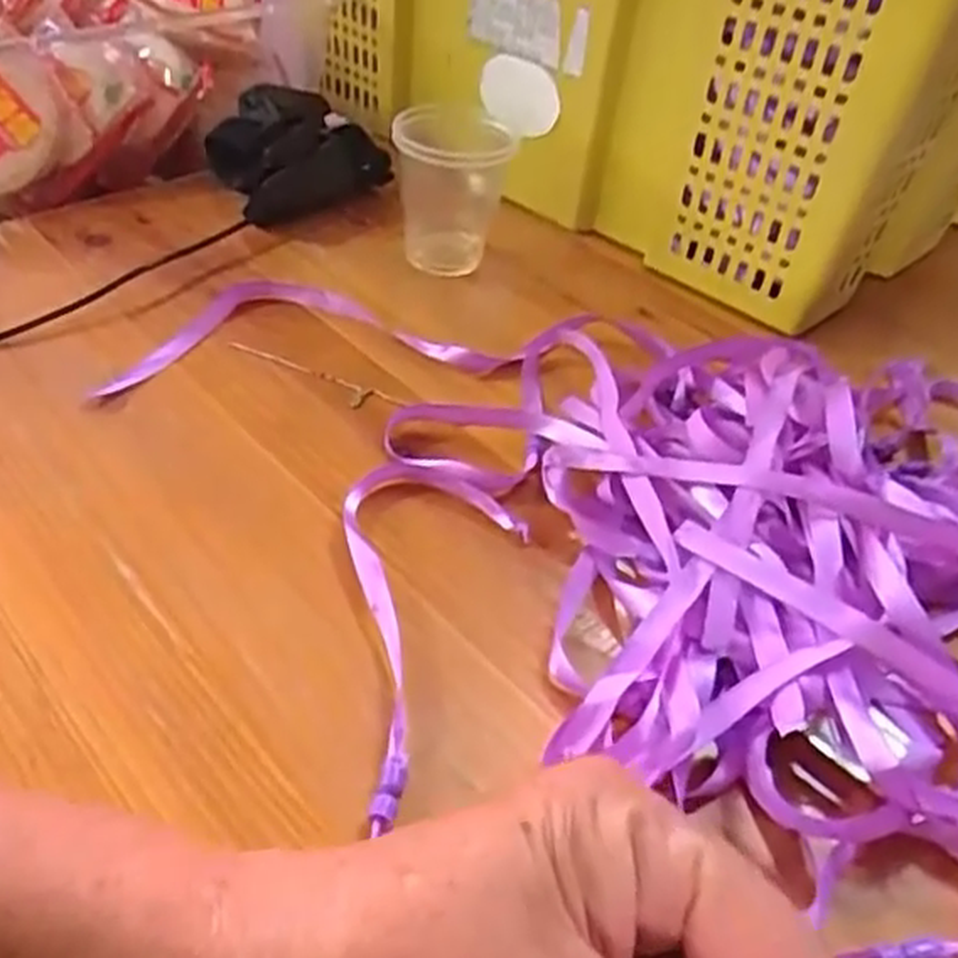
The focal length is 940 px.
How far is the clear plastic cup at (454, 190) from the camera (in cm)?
52.8
